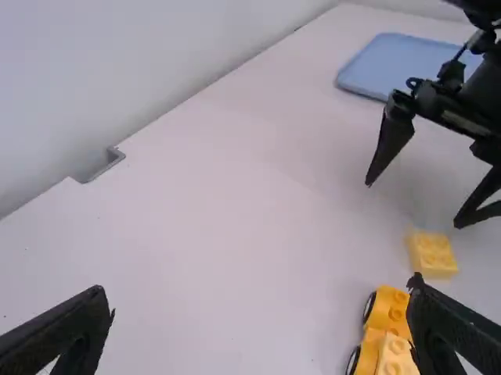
true width of the small yellow block located at (x=432, y=255): 4 centimeters
sensor-to-small yellow block located at (x=432, y=255) distance: 28 centimeters
